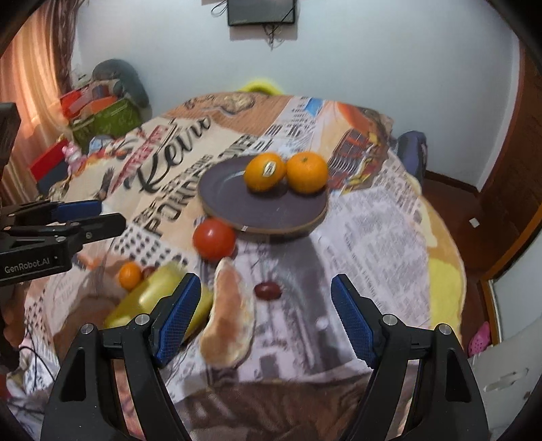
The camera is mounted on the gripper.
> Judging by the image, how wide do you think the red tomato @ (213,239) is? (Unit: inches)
1.9 inches
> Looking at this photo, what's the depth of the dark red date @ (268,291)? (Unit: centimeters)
20.3 centimeters
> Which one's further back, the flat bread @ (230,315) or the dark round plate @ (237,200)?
the dark round plate
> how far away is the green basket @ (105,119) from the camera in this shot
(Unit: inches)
38.9 inches
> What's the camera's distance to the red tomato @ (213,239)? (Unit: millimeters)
214 millimeters
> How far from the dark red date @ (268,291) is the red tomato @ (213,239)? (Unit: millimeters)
77 millimeters
